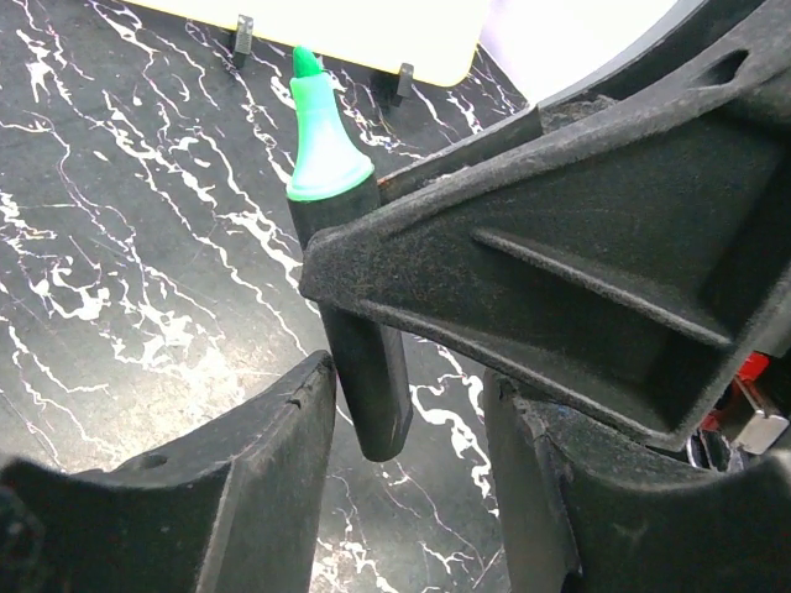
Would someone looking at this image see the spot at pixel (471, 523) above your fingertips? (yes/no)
no
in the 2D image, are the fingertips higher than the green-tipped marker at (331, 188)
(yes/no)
no
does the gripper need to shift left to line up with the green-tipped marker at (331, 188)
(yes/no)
yes
